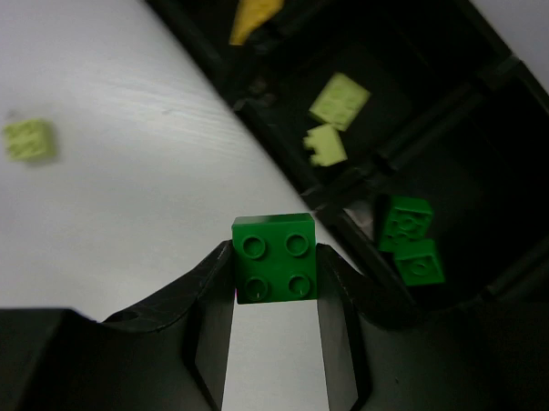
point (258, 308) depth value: 33 centimeters.
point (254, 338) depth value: 33 centimeters.
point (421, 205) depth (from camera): 30 centimeters.
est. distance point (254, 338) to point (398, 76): 27 centimeters.
